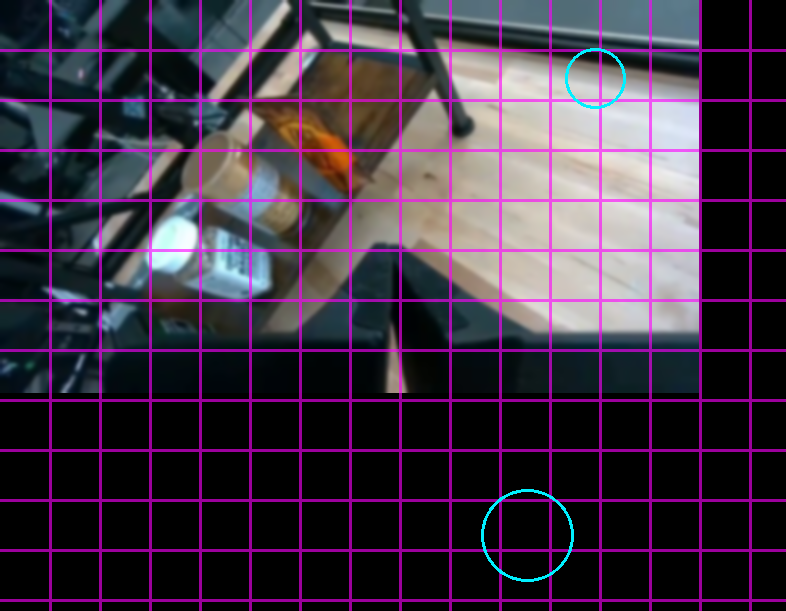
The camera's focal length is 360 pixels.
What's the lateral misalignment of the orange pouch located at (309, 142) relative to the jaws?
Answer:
4.9 cm left
